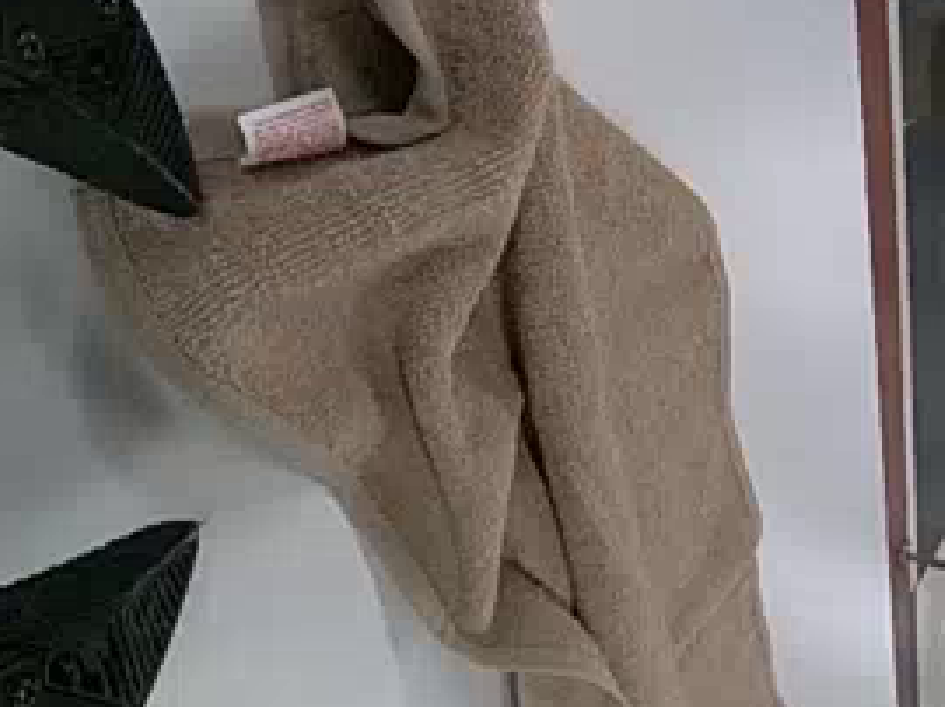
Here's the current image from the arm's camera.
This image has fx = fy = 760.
End to end, the label spans about 3 cm.
Between the label and the textured brown cloth towel, the object deeper in the scene is the textured brown cloth towel.
